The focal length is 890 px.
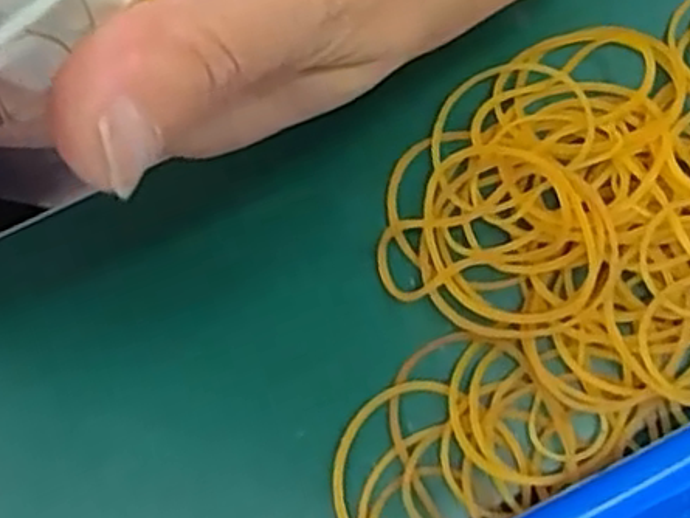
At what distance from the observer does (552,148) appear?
0.746ft

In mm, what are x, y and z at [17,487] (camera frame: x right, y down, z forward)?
(-75, 52, 238)

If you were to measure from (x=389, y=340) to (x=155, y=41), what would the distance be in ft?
0.430

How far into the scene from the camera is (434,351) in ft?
0.763

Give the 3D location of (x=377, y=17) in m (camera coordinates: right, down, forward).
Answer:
(0.006, -0.044, 0.159)

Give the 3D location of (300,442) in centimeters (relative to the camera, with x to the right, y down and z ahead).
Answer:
(-1.0, 4.6, 24.5)

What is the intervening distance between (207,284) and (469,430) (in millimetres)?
80

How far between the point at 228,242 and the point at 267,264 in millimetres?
12

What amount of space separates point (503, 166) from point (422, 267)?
0.112 ft

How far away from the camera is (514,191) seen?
231mm

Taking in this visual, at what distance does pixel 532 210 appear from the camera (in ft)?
0.744

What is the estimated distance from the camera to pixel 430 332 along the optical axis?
238 millimetres

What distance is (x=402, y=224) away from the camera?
0.239 metres

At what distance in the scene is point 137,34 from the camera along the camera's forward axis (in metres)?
0.127

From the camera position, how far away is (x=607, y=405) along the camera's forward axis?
22.2 cm

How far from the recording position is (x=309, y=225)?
24.9 centimetres

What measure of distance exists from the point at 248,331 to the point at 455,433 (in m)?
0.063
